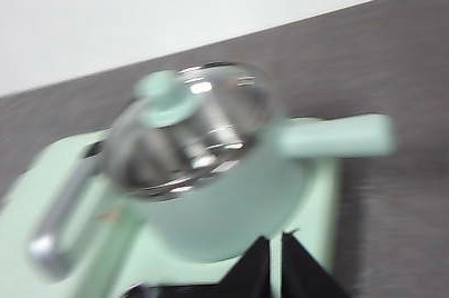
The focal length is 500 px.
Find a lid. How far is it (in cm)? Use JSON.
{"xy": [195, 119], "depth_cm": 40.2}
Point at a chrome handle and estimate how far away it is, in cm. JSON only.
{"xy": [47, 252], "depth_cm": 39.6}
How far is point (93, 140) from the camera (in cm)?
55.4
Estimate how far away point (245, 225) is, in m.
0.386
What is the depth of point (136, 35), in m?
0.875
